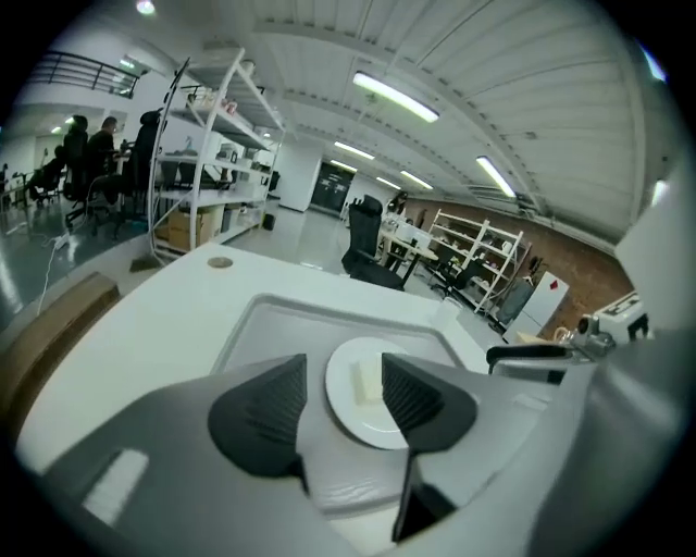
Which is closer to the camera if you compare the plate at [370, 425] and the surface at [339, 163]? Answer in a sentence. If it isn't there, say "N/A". Between the plate at [370, 425] and the surface at [339, 163], the one that comes first in depth is the plate at [370, 425].
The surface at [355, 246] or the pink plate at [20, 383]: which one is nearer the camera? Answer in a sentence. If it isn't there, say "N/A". N/A
